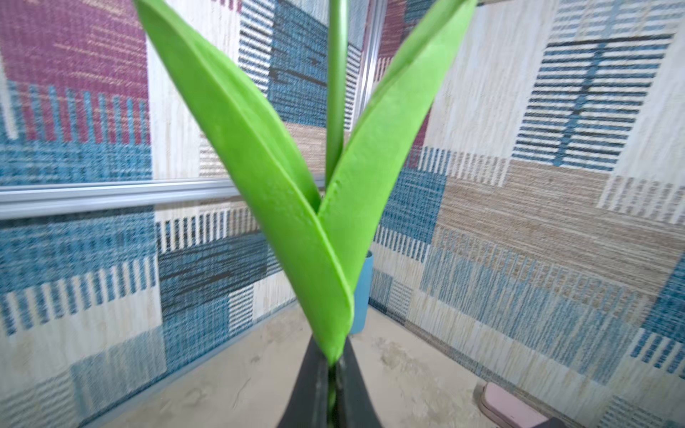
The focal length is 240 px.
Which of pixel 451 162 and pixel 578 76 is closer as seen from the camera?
pixel 578 76

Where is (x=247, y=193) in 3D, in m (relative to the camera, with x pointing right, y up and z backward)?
(-0.021, 0.003, -0.062)

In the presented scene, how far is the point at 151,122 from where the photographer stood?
37.8 cm

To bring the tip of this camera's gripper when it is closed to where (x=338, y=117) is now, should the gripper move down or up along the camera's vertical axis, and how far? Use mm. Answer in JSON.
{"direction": "up", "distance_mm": 76}

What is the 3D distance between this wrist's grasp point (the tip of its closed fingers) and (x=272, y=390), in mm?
520

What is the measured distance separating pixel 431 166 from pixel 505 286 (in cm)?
33.7

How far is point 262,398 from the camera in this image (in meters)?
0.480

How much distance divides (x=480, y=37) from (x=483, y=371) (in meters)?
0.796

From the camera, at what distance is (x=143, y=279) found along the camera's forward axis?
0.440m

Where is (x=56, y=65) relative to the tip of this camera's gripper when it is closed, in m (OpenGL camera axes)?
(-0.328, 0.211, -0.194)

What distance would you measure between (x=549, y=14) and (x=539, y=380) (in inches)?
29.76

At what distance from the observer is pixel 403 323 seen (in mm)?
797

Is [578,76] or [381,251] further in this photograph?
[381,251]

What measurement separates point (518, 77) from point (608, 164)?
0.231m

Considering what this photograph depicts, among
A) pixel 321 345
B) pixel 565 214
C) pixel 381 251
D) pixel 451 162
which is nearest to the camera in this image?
pixel 321 345

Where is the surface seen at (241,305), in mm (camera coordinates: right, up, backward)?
(-231, -242, -632)

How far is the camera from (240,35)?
0.435 metres

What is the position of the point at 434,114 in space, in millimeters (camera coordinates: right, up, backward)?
(282, 231, -641)

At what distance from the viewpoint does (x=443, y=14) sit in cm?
6.3

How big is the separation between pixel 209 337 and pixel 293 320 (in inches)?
8.36

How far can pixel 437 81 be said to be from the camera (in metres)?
0.064

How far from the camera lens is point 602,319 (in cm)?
49.1

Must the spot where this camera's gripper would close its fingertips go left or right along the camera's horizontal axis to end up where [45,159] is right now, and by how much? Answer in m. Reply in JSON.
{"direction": "left", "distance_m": 0.363}

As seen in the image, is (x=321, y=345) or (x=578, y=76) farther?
(x=578, y=76)

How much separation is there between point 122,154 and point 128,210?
0.285ft

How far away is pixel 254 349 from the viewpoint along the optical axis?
0.582m

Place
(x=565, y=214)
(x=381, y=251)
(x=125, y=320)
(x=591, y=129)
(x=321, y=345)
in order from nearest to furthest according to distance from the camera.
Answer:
1. (x=321, y=345)
2. (x=125, y=320)
3. (x=591, y=129)
4. (x=565, y=214)
5. (x=381, y=251)
